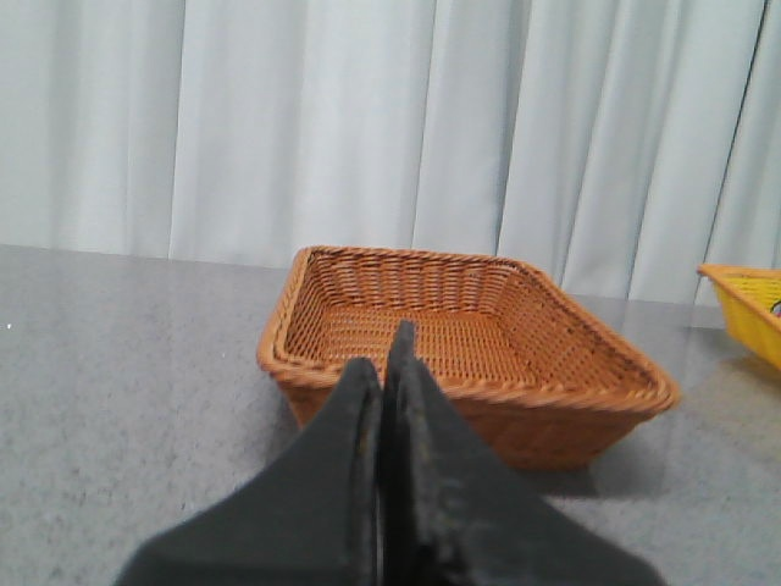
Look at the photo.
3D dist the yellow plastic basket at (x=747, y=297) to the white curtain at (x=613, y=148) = 0.286 meters.
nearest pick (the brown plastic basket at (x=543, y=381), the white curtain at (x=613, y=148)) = The brown plastic basket.
